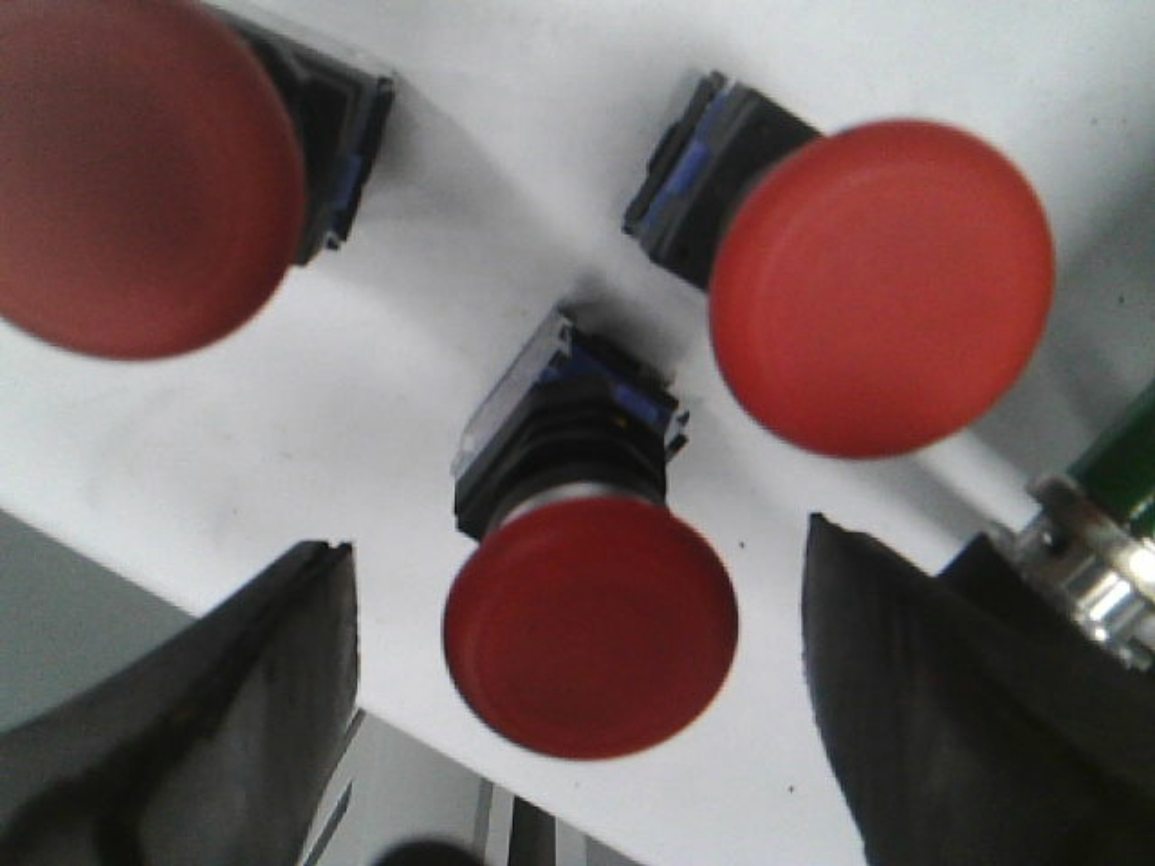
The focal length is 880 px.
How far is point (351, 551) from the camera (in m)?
0.118
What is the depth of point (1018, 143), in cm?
16.9
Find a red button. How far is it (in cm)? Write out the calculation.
Location: (879, 287)
Edges: (711, 288), (1051, 288)
Apparent span = 1051 - 711 = 340 px
Actual span: about 3.7 cm
Depth = focal length * actual span / apparent span = 880 * 3.7 / 340 = 9.6 cm
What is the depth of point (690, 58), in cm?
15.9
